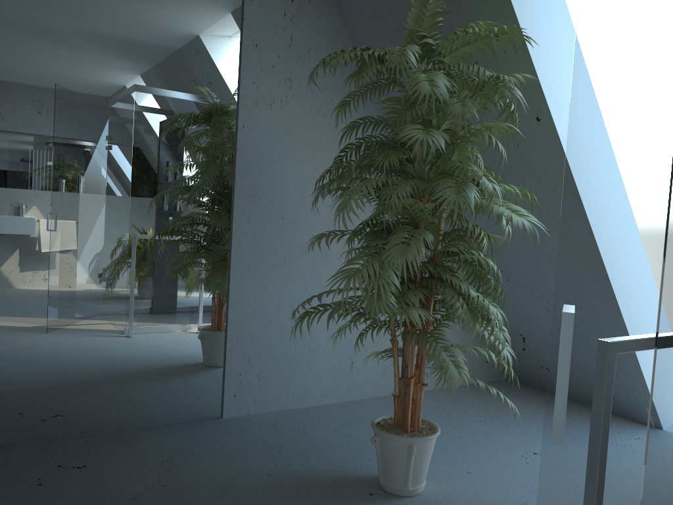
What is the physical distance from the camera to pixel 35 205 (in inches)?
100

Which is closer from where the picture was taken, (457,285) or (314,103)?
(457,285)

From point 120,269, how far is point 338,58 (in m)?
1.46

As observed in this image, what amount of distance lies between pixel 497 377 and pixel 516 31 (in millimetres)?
2762

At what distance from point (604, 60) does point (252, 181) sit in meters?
2.52

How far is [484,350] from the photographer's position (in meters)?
2.38

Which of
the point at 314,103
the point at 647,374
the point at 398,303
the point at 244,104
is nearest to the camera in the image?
the point at 647,374

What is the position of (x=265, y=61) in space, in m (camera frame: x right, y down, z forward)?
(-0.37, -1.00, 3.06)

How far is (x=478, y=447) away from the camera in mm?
2909

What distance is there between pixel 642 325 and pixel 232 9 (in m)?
2.79

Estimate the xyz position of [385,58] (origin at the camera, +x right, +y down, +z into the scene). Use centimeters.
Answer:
(18, -72, 217)

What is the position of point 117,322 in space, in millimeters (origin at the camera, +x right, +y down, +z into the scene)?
(-1044, 334, 2777)

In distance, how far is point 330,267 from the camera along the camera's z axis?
3380mm

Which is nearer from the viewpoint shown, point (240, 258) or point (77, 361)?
point (77, 361)

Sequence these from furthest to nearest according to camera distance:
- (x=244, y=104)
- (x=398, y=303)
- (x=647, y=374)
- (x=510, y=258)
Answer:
(x=510, y=258) → (x=244, y=104) → (x=398, y=303) → (x=647, y=374)

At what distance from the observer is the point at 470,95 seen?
2134 mm

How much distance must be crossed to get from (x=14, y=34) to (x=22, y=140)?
440mm

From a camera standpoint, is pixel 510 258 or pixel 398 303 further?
pixel 510 258

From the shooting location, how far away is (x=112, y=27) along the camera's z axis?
2662 mm

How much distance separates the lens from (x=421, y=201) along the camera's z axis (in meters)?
2.24

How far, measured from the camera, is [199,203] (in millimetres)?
2947

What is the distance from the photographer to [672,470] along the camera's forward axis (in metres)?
0.66

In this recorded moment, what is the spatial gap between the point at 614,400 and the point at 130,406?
8.54 ft
